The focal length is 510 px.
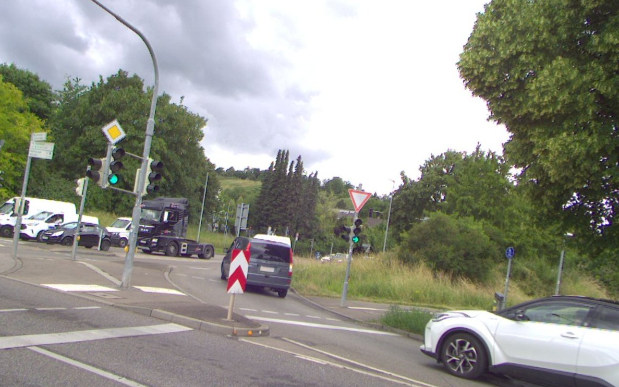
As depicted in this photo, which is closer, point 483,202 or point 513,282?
point 513,282

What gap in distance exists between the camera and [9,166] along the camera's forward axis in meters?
44.8

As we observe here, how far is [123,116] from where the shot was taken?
5481cm

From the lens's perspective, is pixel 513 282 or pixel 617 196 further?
pixel 513 282

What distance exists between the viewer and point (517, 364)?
24.7 ft

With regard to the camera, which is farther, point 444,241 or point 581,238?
point 444,241

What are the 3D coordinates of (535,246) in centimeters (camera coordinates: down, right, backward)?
(357, 1549, -3653)

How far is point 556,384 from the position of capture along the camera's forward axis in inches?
282

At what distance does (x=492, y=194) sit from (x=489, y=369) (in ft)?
95.0

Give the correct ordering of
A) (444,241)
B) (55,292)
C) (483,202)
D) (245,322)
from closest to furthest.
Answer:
(245,322)
(55,292)
(444,241)
(483,202)

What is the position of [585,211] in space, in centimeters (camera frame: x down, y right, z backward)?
(43, 628, -1230)

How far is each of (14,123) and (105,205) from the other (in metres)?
11.4

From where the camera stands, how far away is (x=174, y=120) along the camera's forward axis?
60.5m

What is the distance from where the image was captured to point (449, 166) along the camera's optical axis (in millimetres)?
45738

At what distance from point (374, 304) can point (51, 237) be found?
17.6 m

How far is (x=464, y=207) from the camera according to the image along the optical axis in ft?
112

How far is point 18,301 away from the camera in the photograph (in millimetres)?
8364

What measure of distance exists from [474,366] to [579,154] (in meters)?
4.46

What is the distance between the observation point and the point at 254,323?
9081mm

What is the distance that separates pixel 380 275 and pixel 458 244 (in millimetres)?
4990

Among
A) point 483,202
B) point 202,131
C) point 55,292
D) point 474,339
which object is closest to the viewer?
point 474,339

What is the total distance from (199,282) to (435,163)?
34325 millimetres

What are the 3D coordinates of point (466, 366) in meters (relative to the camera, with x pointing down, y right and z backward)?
(2.57, 2.41, -7.91)
